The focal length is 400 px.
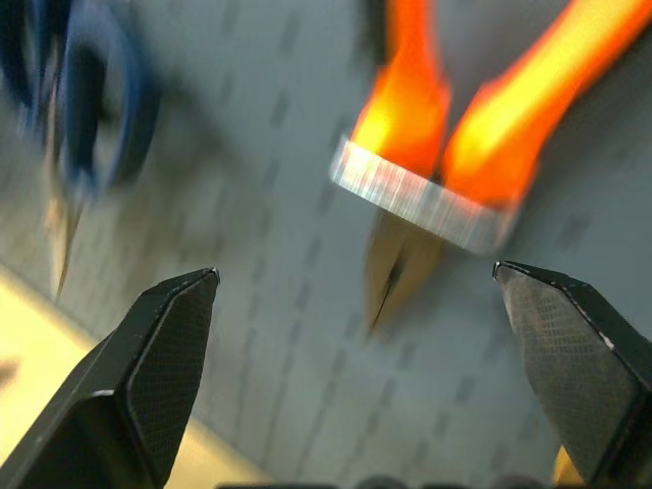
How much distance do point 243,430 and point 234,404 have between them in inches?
0.81

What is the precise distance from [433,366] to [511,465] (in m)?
0.051

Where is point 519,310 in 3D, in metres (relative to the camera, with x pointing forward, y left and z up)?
(0.094, -0.046, -0.015)

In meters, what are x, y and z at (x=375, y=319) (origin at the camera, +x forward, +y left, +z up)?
(0.151, -0.021, -0.028)

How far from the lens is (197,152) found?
0.527 feet

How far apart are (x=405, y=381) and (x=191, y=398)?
0.337ft

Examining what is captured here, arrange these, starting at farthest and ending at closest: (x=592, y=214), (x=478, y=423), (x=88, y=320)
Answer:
(x=88, y=320) > (x=478, y=423) > (x=592, y=214)

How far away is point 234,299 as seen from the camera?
19.1cm

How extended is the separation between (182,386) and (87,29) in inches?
5.03

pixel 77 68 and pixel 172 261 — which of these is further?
pixel 172 261

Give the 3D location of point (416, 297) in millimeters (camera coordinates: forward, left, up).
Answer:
(141, -33, -19)

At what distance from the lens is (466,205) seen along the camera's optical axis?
0.107 metres

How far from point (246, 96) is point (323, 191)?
0.043 m

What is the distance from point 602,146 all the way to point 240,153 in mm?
113

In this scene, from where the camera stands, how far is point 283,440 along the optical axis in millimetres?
226

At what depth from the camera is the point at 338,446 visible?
0.204m

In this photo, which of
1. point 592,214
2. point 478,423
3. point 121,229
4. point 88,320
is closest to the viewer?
point 592,214

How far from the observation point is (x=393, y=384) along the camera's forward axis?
6.55 inches

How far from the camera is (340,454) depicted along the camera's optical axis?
20.7 centimetres

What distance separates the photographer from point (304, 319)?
175mm

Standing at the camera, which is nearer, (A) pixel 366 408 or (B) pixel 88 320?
(A) pixel 366 408

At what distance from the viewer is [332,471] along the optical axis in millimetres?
216

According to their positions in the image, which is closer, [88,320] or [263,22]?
[263,22]
